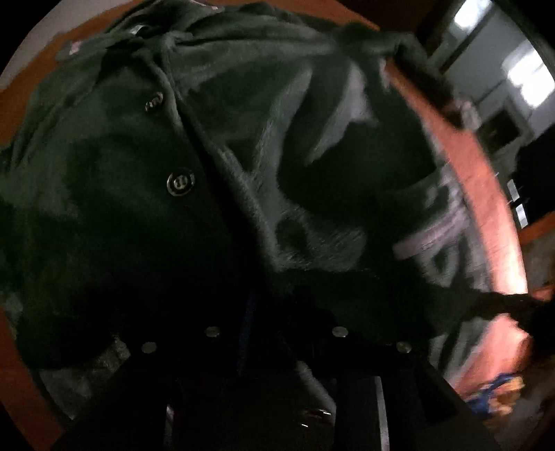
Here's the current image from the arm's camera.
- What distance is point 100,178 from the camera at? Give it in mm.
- 111 millimetres.
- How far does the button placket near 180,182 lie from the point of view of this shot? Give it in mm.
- 124 millimetres.
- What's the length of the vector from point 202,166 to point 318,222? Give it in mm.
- 85 millimetres.
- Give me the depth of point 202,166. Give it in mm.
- 129 millimetres.
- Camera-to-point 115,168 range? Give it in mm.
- 115 millimetres.
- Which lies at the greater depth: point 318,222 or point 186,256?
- Point 318,222.
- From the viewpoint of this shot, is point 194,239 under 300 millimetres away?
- Yes.
